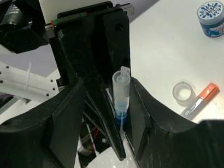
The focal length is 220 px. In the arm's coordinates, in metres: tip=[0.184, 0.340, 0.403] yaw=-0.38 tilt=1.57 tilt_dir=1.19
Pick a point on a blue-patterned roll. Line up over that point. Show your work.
Blue-patterned roll: at (212, 18)
Where the gripper would land: (113, 89)
Offset right in the image ~ 0.096 m
Offset up in the image ~ 0.317 m
Image right, in the arm's axes = (cos(yaw), sin(yaw)) = (cos(-0.38), sin(-0.38)) = (0.929, -0.371)
Image up, in the arm's axes = (-sin(yaw), cos(yaw)) = (0.371, 0.929)
Move = offset right * image right + offset up * image up = 0.096 * (0.929, -0.371) + 0.317 * (0.371, 0.929) = (0.207, 0.259) m
Goal = tip + move = (0.184, 0.340) + (0.207, 0.259) = (0.391, 0.599) m
Distance to move = sqrt(0.207**2 + 0.259**2) = 0.332 m
Lined up before moving (within 0.02 m)? 0.332 >= 0.02, so no
